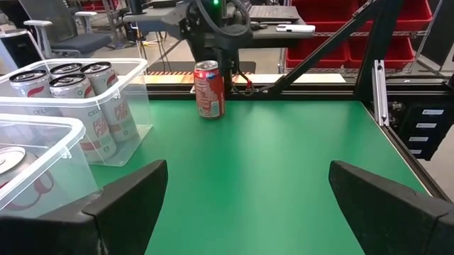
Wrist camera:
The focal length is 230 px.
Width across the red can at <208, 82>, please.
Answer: I'd estimate 6.2 cm.
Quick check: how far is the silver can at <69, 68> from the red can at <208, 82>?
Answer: Best guess: 25.8 cm.
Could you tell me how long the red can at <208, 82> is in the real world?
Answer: It comes to about 12.6 cm.
